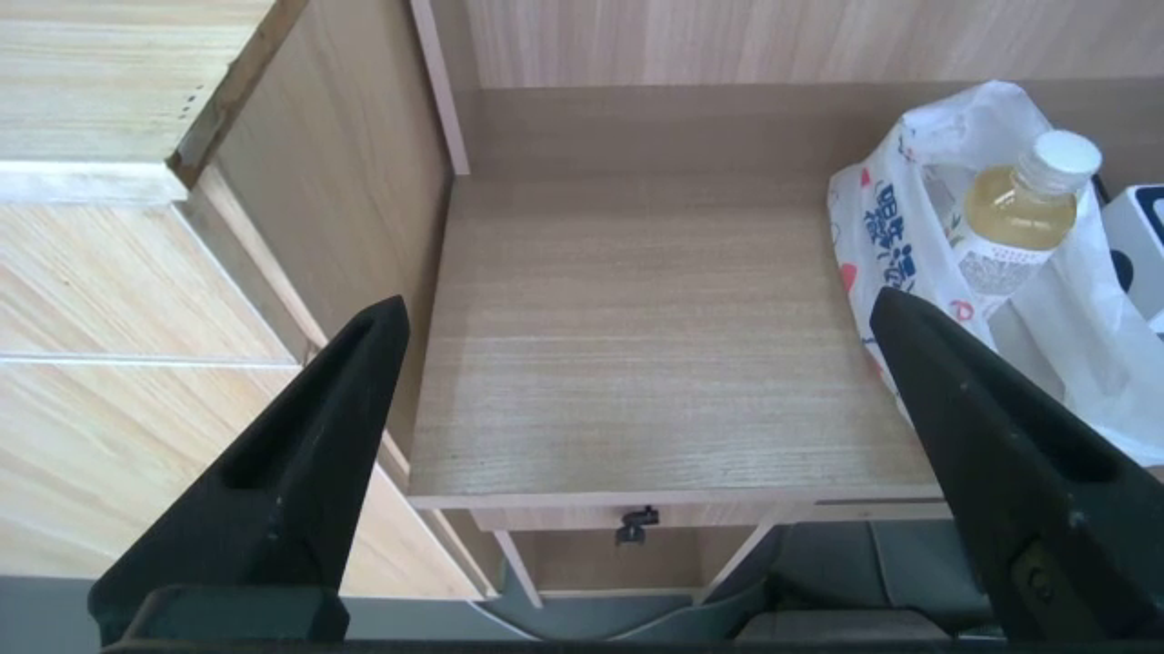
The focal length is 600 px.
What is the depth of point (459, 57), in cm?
56.7
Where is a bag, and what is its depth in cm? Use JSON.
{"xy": [1068, 333], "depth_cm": 46.3}
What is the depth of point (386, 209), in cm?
45.7
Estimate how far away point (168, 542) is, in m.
0.073
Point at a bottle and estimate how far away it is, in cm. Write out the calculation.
Position in the image: (1012, 218)
Endpoints: (975, 180), (1058, 246)
Size in the image = √((1058 − 975)² + (246 − 180)²) = 106 px
Real size ≈ 6.6 cm
Depth = focal length × real size ÷ size in the image = 600 × 6.6 ÷ 106 = 37.4 cm
